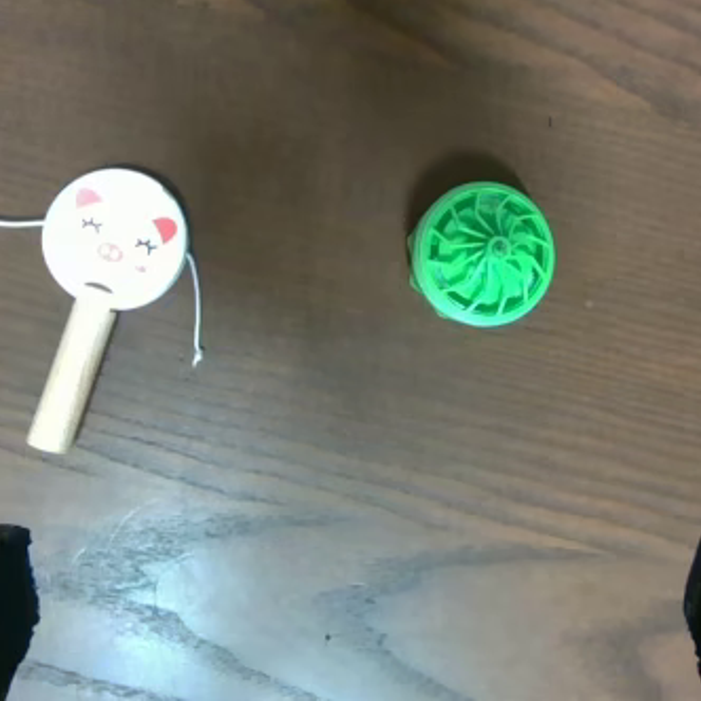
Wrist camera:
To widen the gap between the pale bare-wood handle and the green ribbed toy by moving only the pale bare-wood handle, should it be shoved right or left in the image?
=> Left
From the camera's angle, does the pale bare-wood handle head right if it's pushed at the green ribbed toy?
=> Yes
